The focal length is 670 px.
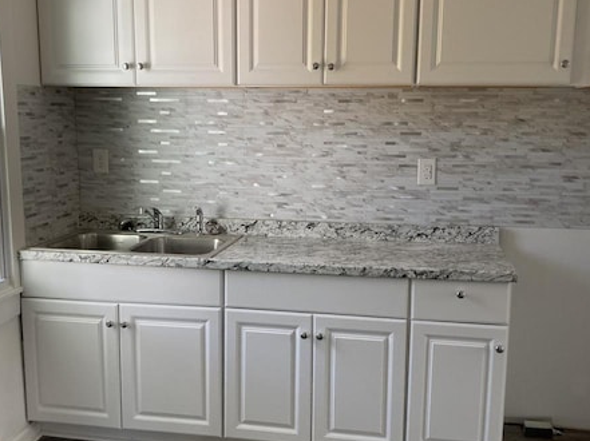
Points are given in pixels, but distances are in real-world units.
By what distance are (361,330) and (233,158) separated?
1.02 meters

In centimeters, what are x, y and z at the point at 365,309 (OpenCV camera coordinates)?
(26, 33, 248)

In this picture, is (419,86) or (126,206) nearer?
(419,86)

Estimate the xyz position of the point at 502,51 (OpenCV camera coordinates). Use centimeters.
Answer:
(76, -62, 250)

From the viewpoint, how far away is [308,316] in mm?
2512

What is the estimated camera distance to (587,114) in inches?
111

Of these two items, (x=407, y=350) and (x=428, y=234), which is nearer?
(x=407, y=350)

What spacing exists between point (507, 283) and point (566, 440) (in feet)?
3.21

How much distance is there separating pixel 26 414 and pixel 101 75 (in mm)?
1453

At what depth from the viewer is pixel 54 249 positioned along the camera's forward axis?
272 centimetres

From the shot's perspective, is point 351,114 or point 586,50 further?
point 351,114

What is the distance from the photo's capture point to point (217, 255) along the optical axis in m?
2.59

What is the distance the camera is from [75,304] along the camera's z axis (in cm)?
267

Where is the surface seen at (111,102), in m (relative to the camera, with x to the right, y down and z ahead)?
(-0.84, -0.54, 3.08)

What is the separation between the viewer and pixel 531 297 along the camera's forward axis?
9.67 ft

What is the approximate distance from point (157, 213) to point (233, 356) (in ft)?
2.72

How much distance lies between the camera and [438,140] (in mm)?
2896

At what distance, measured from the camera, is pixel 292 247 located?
9.09ft

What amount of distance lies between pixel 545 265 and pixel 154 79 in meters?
1.83

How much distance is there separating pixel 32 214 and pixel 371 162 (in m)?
1.45

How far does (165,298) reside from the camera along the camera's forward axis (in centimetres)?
260
